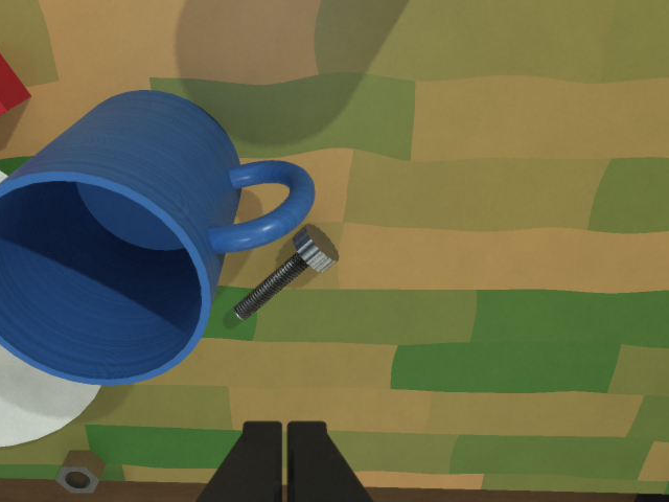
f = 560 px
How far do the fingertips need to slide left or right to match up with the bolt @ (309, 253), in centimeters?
1.2 centimeters right
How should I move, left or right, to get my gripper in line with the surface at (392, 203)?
right
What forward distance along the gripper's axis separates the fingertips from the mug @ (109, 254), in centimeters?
15.2 centimeters
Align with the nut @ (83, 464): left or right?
left
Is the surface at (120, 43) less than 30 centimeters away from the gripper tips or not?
yes
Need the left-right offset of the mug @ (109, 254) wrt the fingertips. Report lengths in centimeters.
8.6 centimeters left
